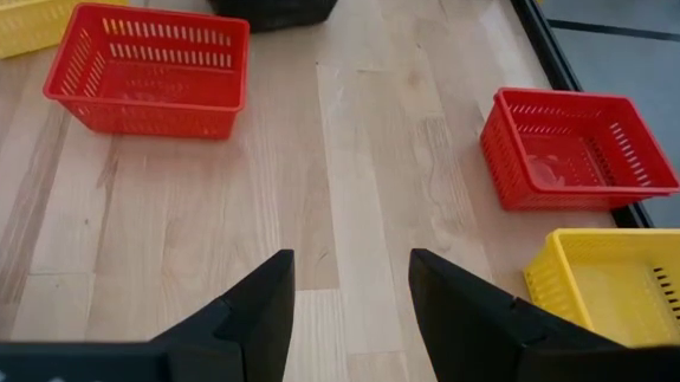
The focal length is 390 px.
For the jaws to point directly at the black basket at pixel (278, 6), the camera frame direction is up.
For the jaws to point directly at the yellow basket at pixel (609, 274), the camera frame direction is down.
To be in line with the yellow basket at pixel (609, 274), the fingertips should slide 0.26 m to the right.
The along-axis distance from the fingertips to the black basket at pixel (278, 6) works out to 0.35 m.
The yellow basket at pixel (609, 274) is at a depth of 0.35 m.
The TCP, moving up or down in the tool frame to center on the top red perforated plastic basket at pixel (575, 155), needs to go 0.04 m down.
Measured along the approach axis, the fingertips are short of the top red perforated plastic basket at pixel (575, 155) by 0.31 m.
